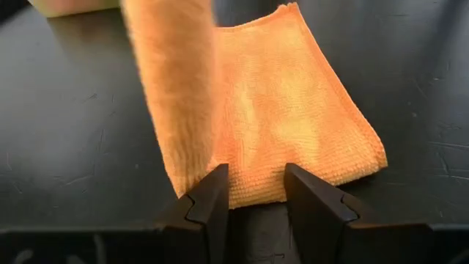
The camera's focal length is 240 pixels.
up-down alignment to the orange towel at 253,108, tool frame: Up 0.021 m.
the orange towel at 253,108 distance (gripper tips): 0.047 m.
